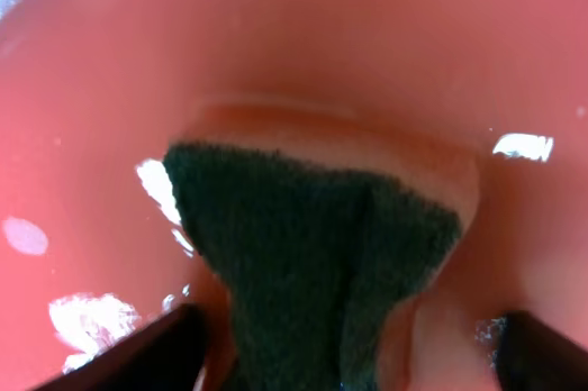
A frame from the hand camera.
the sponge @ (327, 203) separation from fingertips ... 0.04 m
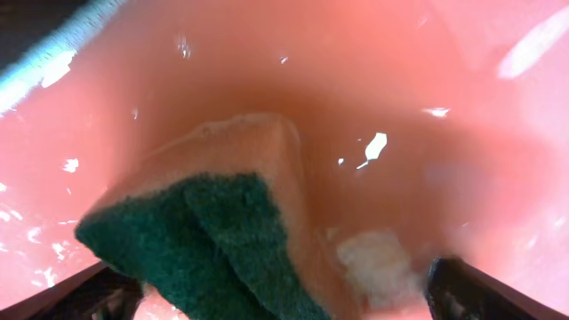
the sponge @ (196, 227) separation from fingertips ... 0.04 m
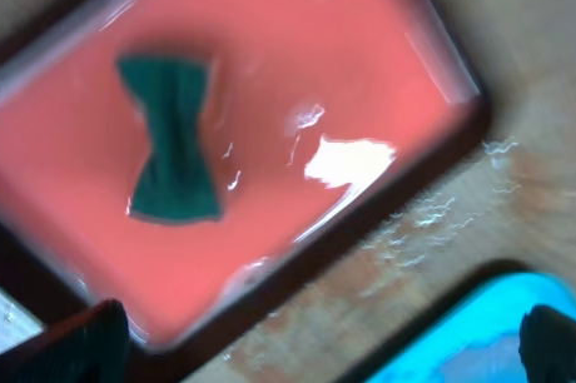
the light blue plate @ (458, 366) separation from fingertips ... 0.26 m
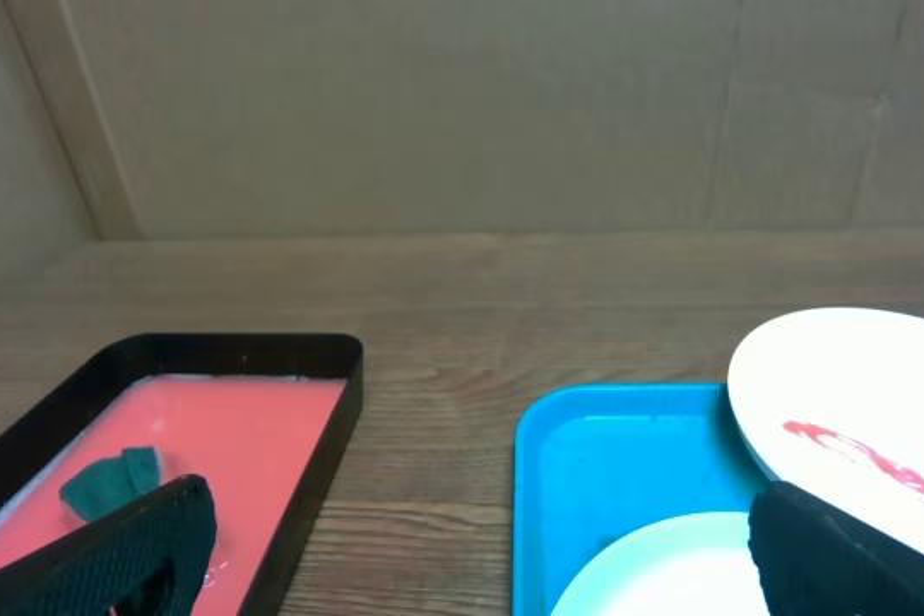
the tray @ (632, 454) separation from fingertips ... 0.25 m
